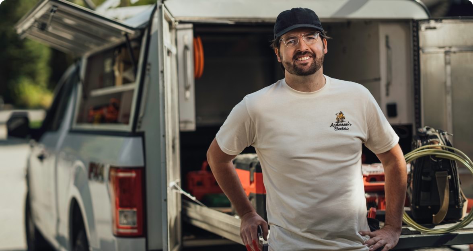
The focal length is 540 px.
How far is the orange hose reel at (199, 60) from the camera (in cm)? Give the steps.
Opposite edges: (198, 36), (199, 78)
Real size ≈ 32.5 cm
Size in the image = √((199 - 198)² + (78 - 36)²) = 42 px
Distance = focal length × real size / size in the image = 540 × 32.5 / 42 = 417.9 cm
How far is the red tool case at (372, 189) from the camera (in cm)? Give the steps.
Opposite edges: (374, 163), (376, 209)
Real size ≈ 30.5 cm
Size in the image = √((376 - 374)² + (209 - 163)²) = 46 px
Distance = focal length × real size / size in the image = 540 × 30.5 / 46 = 358.0 cm
